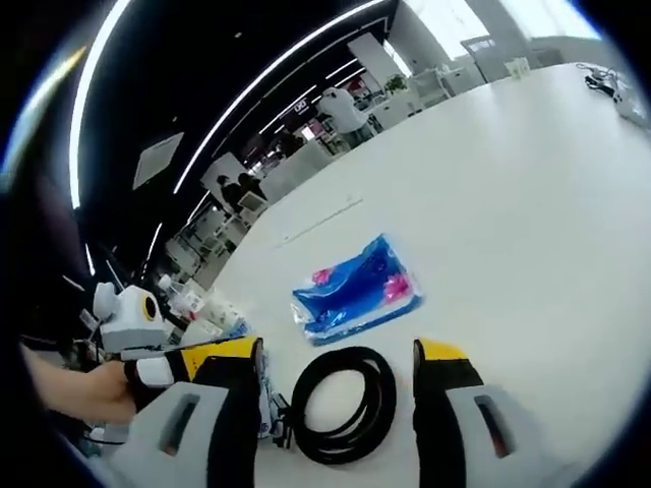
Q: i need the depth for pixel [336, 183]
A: Approx. 65 centimetres.
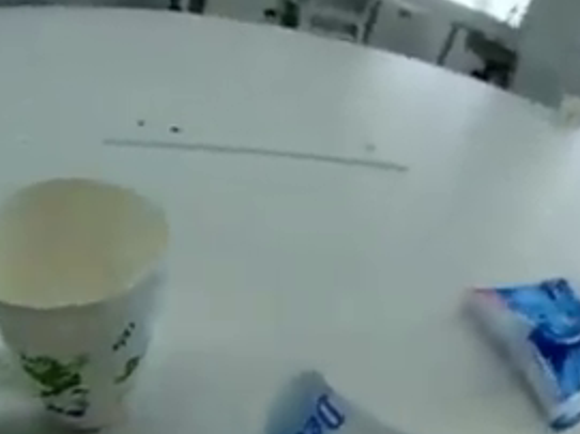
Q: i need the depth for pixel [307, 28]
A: Approx. 292 centimetres.
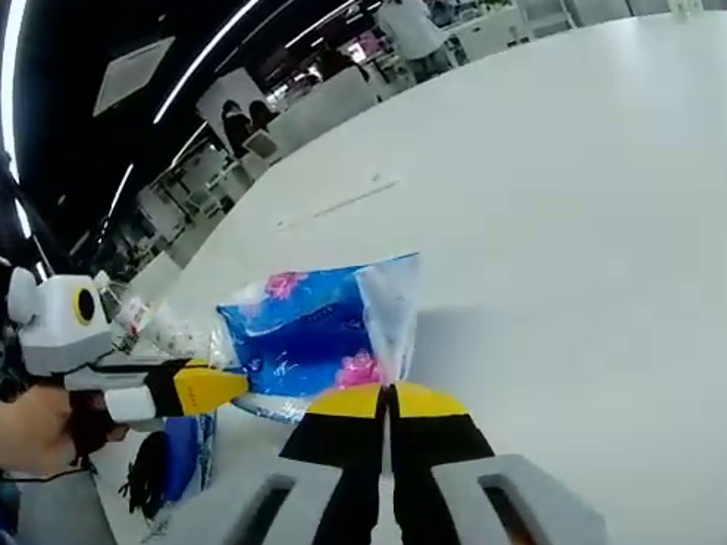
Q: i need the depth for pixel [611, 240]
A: Approx. 14 centimetres.
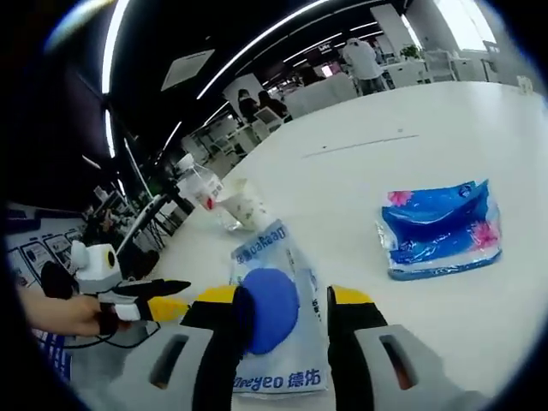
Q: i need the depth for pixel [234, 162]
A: Approx. 455 centimetres.
